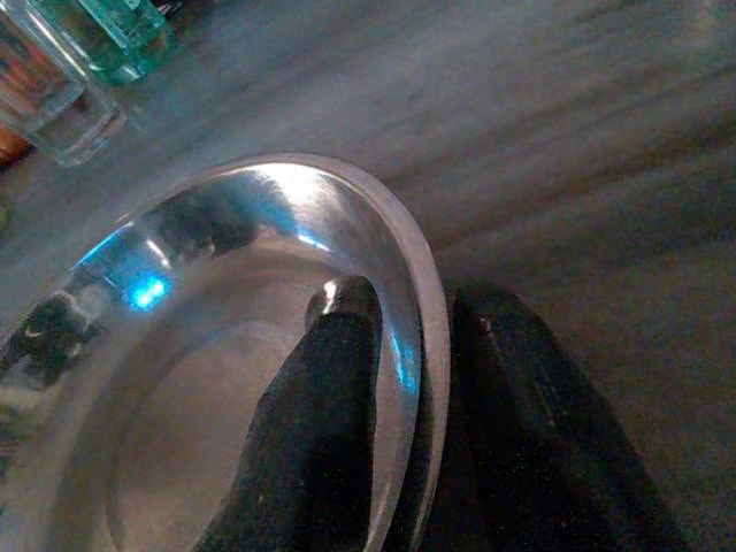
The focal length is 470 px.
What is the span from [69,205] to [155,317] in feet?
0.50

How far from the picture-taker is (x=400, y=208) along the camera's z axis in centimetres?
11.9

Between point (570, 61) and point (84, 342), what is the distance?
19.6cm

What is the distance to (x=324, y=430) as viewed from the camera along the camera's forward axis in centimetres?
6.1

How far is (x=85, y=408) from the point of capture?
16.7cm

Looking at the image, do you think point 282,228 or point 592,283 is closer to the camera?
point 592,283

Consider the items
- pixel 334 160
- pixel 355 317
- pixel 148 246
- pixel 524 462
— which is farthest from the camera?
pixel 148 246

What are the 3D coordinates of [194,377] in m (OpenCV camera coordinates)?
(-0.062, 0.038, 0.163)

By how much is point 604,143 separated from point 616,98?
0.02 m

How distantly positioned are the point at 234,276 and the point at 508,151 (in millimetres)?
108

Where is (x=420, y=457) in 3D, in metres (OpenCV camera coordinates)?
(0.007, 0.028, 0.069)

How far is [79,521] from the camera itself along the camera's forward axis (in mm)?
146

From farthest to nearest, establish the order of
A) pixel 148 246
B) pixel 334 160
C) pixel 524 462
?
pixel 148 246 > pixel 334 160 > pixel 524 462

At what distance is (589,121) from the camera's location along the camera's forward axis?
0.408ft

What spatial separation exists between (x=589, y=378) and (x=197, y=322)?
140mm

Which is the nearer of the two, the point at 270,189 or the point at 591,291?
the point at 591,291

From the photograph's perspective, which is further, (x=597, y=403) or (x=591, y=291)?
(x=591, y=291)

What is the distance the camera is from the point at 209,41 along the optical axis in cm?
30.6

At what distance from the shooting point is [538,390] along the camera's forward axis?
0.07 meters

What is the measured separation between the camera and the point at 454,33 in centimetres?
17.9

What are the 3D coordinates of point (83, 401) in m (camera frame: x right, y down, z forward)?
(-0.105, 0.048, 0.168)

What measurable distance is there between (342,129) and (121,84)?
240 mm

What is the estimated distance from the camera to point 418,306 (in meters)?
0.09
